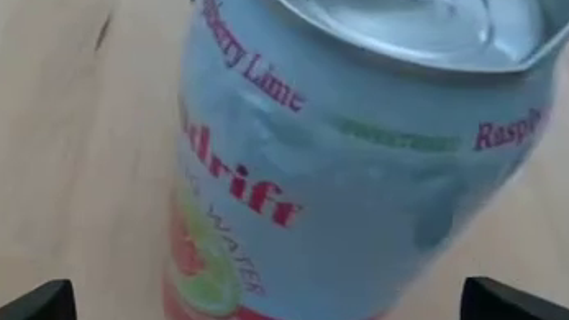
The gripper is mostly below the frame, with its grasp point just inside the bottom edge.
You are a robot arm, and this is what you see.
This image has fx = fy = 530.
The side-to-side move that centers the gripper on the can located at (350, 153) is 0.4 inches to the right.
